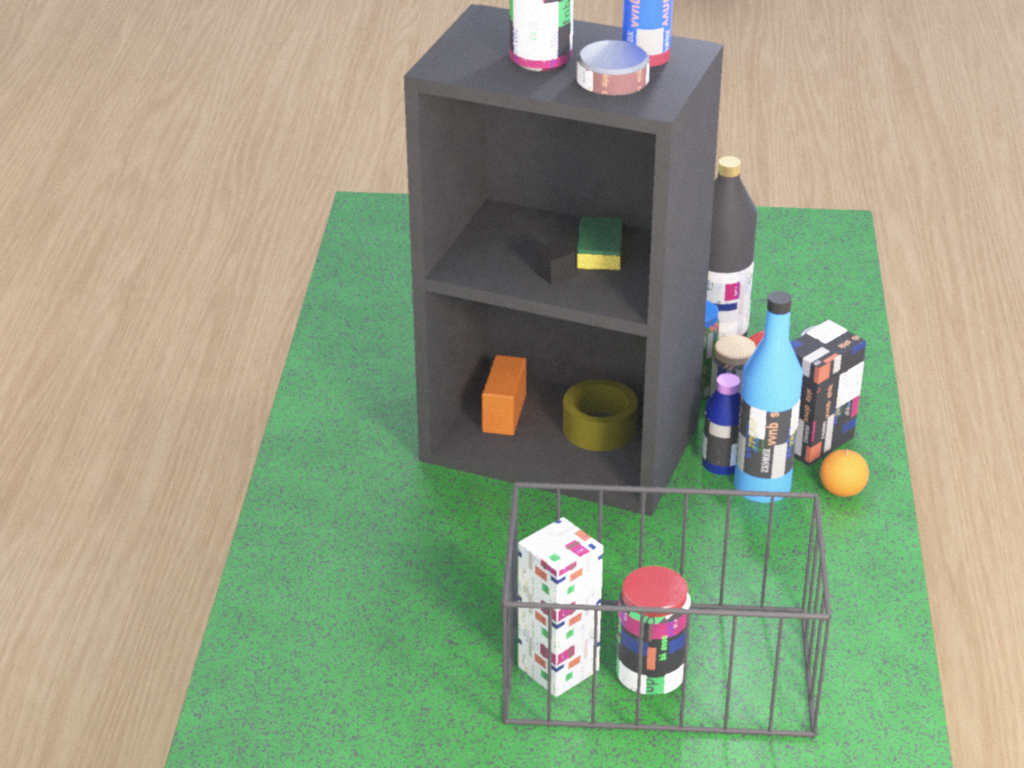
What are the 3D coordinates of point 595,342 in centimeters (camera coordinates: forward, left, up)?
(268.8, -11.6, 5.8)

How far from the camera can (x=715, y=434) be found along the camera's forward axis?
8.449 ft

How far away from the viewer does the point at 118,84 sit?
16.071ft

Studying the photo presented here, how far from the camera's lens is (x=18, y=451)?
12.030 ft

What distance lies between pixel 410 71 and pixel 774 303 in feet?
1.76

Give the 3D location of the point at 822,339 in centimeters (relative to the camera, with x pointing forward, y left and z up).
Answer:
(258.1, -41.6, 6.0)

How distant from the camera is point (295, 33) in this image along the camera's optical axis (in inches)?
202.15

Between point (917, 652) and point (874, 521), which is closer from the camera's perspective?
point (917, 652)

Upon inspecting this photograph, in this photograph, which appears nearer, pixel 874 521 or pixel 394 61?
pixel 874 521

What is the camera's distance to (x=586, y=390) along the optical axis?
2.67 metres

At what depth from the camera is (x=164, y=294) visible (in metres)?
4.11

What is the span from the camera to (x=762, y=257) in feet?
10.04

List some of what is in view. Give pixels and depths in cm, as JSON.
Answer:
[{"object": "block", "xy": [504, 395], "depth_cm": 261.9}, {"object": "box", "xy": [827, 389], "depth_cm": 256.7}]

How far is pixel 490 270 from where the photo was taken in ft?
8.11

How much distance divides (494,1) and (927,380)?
1.99 metres

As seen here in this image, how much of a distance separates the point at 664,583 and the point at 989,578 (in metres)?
1.32

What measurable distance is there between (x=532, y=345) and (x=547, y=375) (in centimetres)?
5.2

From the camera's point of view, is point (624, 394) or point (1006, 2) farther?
point (1006, 2)
